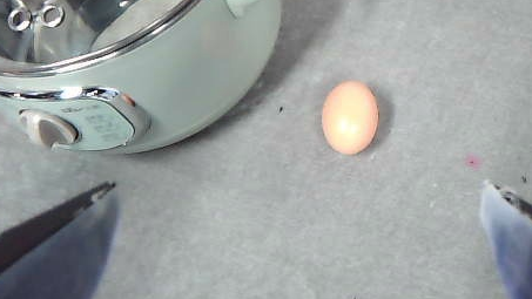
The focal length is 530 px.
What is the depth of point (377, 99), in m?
0.43
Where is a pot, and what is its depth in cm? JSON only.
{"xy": [112, 17], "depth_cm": 48.7}
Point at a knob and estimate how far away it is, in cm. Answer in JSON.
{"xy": [47, 130], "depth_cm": 36.5}
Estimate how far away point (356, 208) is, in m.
0.39
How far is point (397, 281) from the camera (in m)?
0.36
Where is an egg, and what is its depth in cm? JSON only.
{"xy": [349, 108], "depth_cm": 38.9}
